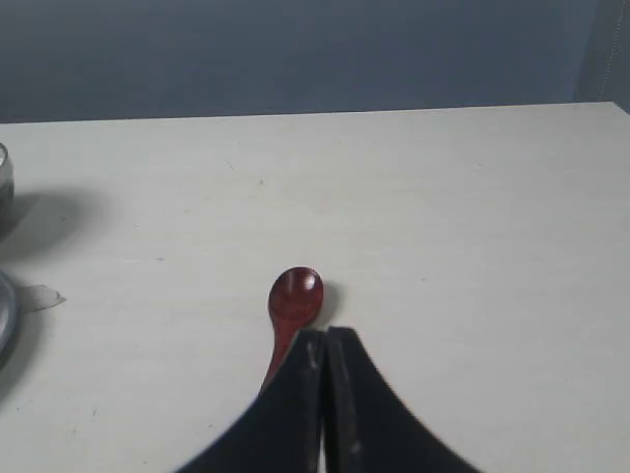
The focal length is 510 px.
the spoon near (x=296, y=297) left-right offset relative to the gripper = left: 21 mm
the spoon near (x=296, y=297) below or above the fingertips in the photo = above
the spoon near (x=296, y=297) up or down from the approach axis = down
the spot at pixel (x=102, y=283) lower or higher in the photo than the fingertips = higher
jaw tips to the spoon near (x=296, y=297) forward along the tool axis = 221 mm
